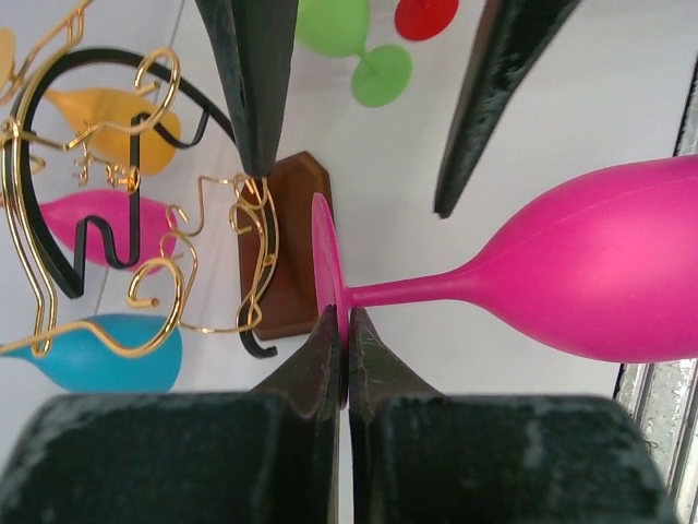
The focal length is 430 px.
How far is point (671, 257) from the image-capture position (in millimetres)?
131

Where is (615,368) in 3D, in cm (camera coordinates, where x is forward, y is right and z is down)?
(33.1, 20.8, 8.3)

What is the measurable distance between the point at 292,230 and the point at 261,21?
40.1 cm

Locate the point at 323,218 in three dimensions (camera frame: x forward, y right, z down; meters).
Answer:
(0.149, -0.010, -0.015)

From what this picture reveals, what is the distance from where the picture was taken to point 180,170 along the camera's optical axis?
0.635 meters

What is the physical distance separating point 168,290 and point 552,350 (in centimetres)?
49.8

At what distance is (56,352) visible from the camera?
33.1 centimetres

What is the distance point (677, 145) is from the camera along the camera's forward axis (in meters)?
0.335

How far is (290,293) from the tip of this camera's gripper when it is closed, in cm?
34.2

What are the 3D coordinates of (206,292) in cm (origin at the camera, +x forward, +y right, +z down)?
(56.5, -19.4, 3.9)

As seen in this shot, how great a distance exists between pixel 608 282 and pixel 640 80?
0.315 m

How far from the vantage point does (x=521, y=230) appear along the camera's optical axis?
15.0cm

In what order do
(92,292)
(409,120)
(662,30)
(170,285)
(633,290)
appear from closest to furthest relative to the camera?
(633,290) → (662,30) → (409,120) → (170,285) → (92,292)

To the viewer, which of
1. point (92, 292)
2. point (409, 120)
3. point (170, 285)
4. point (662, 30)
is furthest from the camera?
point (92, 292)

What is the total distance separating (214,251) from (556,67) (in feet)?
1.471

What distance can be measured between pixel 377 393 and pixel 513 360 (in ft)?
1.081

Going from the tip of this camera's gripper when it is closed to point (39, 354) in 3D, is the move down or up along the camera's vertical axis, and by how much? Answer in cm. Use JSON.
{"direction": "down", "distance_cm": 3.5}

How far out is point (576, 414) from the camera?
0.109 ft

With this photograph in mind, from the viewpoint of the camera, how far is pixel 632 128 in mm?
352

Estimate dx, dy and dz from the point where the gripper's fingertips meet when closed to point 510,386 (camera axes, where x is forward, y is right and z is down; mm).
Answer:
(217, 140, 89)

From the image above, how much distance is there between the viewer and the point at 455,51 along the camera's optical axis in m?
0.444

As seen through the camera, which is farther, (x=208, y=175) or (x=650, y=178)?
(x=208, y=175)

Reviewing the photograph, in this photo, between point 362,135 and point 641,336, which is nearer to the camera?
point 641,336

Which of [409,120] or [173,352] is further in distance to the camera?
[409,120]

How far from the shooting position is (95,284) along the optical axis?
27.28 inches

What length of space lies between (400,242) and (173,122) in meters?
0.298

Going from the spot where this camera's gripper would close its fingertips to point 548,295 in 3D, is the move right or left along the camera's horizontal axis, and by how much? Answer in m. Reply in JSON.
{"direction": "right", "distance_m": 0.069}
